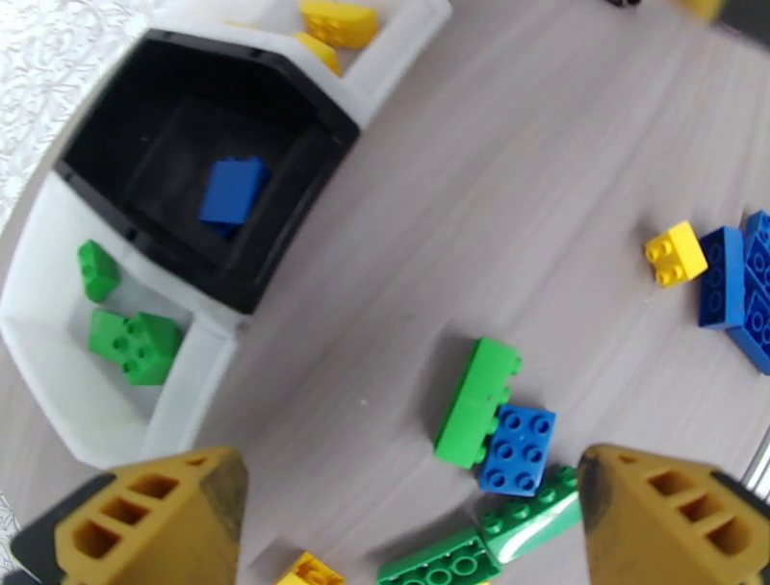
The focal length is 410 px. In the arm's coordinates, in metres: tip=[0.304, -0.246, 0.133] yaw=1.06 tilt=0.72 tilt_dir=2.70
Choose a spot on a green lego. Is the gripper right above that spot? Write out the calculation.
Green lego: pixel (461, 559)
Spot straight below the gripper: (420, 421)
Gap right in the picture ≈ 0.024 m
Gap up in the picture ≈ -0.085 m
Picture right, in the arm's axes = (cos(yaw), sin(yaw)) = (cos(1.06), sin(1.06)) = (0.489, 0.872)
Picture up, in the arm's axes = (-sin(yaw), cos(yaw)) = (-0.872, 0.489)
Move = gap right * picture right + gap up * picture up = 0.024 * (0.489, 0.872) + (-0.085) * (-0.872, 0.489) = (0.086, -0.021) m
New position = tip + move = (0.304, -0.246) + (0.086, -0.021) = (0.390, -0.267) m
Length of the move = sqrt(0.086^2 + (-0.021)^2) = 0.089 m
Lined up (within 0.02 m)? 0.089 >= 0.02, so no
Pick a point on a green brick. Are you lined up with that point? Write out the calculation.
Green brick: pixel (482, 391)
Spot straight below the gripper: (420, 421)
Gap right in the picture ≈ 0.030 m
Gap up in the picture ≈ 0.018 m
Picture right, in the arm's axes = (cos(yaw), sin(yaw)) = (cos(1.06), sin(1.06)) = (0.489, 0.872)
Picture up, in the arm's axes = (-sin(yaw), cos(yaw)) = (-0.872, 0.489)
Move = gap right * picture right + gap up * picture up = 0.030 * (0.489, 0.872) + 0.018 * (-0.872, 0.489) = (-0.001, 0.035) m
New position = tip + move = (0.304, -0.246) + (-0.001, 0.035) = (0.303, -0.211) m
Length of the move = sqrt((-0.001)^2 + 0.035^2) = 0.035 m
Lined up (within 0.02 m)? 0.035 >= 0.02, so no
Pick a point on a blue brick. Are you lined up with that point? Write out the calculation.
Blue brick: pixel (511, 468)
Spot straight below the gripper: (420, 421)
Gap right in the picture ≈ 0.047 m
Gap up in the picture ≈ -0.025 m
Picture right, in the arm's axes = (cos(yaw), sin(yaw)) = (cos(1.06), sin(1.06)) = (0.489, 0.872)
Picture up, in the arm's axes = (-sin(yaw), cos(yaw)) = (-0.872, 0.489)
Move = gap right * picture right + gap up * picture up = 0.047 * (0.489, 0.872) + (-0.025) * (-0.872, 0.489) = (0.045, 0.029) m
New position = tip + move = (0.304, -0.246) + (0.045, 0.029) = (0.349, -0.217) m
Length of the move = sqrt(0.045^2 + 0.029^2) = 0.054 m
Lined up (within 0.02 m)? 0.054 >= 0.02, so no
